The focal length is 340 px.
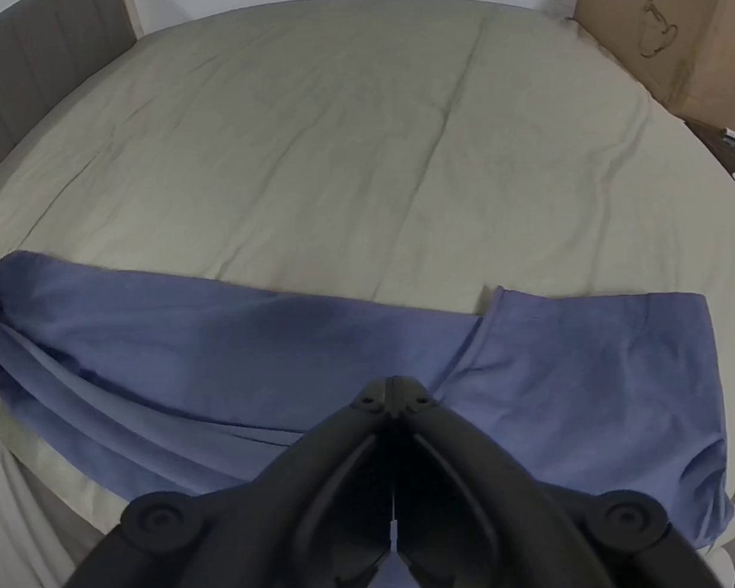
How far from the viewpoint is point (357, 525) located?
0.235ft

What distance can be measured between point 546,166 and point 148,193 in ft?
1.376

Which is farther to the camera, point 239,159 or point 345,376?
point 239,159

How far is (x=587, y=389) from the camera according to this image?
6.31 inches

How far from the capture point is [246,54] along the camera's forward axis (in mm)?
485

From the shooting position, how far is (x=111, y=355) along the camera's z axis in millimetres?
206

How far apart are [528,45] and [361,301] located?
0.613 meters

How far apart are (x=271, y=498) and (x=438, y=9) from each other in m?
0.922

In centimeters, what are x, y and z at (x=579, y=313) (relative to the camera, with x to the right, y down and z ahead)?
(13.6, 1.7, 18.9)

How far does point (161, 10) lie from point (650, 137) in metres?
1.450

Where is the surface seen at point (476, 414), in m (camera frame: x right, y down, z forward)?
(0.058, 0.067, 0.172)

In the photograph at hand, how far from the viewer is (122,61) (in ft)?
2.105

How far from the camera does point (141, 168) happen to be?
0.330 metres

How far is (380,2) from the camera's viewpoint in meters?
0.646

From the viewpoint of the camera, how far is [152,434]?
171 mm

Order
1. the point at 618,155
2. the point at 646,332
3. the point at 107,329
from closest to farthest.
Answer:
1. the point at 646,332
2. the point at 107,329
3. the point at 618,155

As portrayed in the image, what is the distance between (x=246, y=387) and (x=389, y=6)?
0.883m

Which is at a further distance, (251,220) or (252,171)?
(252,171)

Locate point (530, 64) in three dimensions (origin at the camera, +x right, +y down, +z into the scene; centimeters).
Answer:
(26.6, -36.9, 41.8)

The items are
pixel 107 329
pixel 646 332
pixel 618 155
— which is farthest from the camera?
pixel 618 155

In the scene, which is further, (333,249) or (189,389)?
(333,249)

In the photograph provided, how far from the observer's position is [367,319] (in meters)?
0.215

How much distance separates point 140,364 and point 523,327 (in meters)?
0.257
